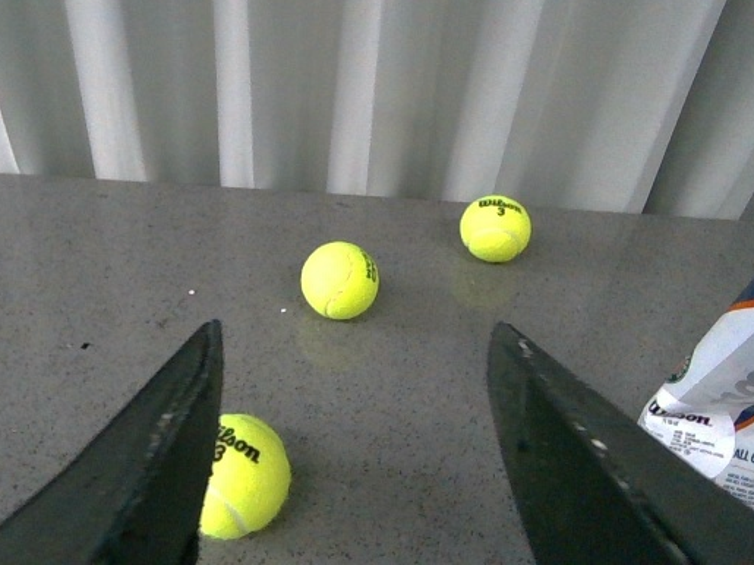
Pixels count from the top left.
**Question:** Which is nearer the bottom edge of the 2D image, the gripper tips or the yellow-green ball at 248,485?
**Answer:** The yellow-green ball at 248,485

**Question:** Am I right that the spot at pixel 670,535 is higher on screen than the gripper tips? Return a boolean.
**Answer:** False

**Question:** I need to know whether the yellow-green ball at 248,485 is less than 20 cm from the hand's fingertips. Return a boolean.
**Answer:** False

